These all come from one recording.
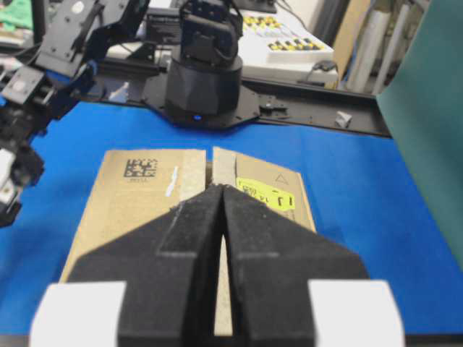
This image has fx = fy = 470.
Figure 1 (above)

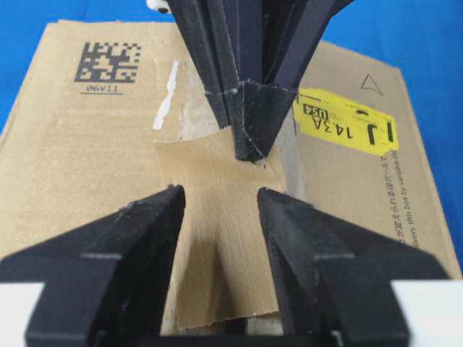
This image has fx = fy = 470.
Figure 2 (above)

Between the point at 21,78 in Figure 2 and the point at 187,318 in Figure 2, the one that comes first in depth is the point at 187,318 in Figure 2.
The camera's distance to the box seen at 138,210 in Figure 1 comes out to 41.1 centimeters.
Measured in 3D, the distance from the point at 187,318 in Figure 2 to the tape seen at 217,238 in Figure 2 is 3.1 centimeters.
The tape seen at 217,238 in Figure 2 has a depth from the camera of 17.7 centimeters.
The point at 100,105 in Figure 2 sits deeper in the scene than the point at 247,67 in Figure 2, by 7.1 centimeters.
